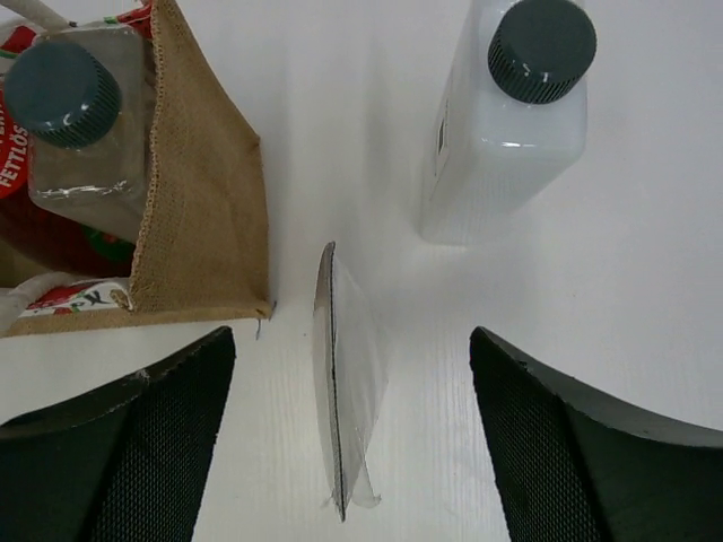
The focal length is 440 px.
- In the direction the fingers point, how far is the canvas bag at [201, 248] ahead of the jaws?
- Roughly 67 mm ahead of the tips.
- Identify whether the dark cap at [543, 45] is left or right of the gripper in the image.
- Right!
- Work out how far left or right the pale squarish bottle at [511, 130] is from the claw.
- 60 mm to the right or so.
- Distance from the jaw tips to the dark cap at [543, 45] along the approach axis?
- It's 78 mm.
- is the canvas bag at [201, 248] on the gripper's right side
- no
